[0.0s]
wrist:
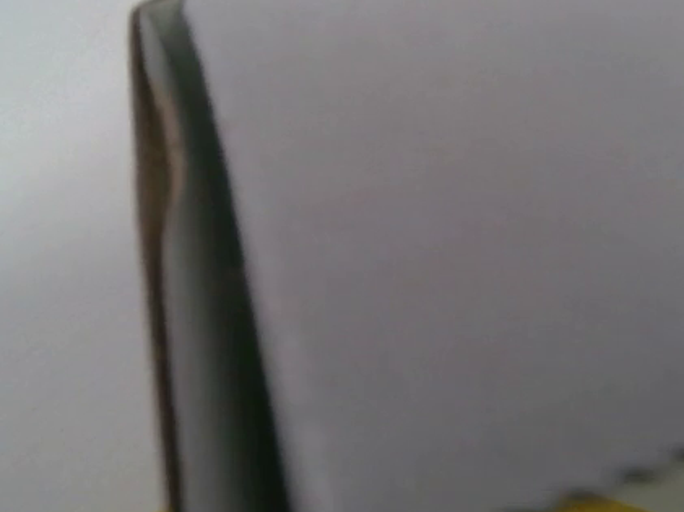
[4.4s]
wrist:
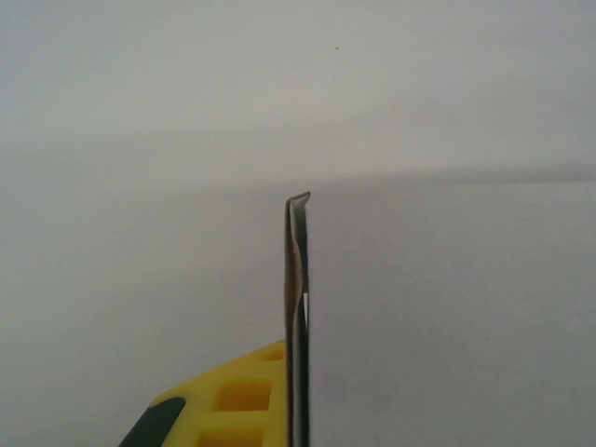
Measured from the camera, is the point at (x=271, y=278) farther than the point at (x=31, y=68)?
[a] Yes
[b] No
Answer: b
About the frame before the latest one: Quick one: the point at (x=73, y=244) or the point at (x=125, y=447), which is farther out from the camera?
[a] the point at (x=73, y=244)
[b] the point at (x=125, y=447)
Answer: a
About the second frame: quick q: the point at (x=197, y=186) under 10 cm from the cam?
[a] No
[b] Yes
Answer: a
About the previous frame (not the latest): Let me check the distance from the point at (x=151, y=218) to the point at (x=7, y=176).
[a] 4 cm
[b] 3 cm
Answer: a
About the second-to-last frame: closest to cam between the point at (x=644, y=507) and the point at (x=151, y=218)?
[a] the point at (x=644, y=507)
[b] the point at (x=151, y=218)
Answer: a
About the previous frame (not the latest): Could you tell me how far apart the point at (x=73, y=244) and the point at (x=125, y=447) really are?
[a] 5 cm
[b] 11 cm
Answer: a
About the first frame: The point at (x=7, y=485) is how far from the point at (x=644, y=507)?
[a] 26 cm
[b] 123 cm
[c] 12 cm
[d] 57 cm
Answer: c
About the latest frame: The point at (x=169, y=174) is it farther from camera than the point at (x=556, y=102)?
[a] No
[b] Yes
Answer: a
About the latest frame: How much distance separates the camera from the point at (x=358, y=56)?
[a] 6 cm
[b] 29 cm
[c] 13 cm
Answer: b
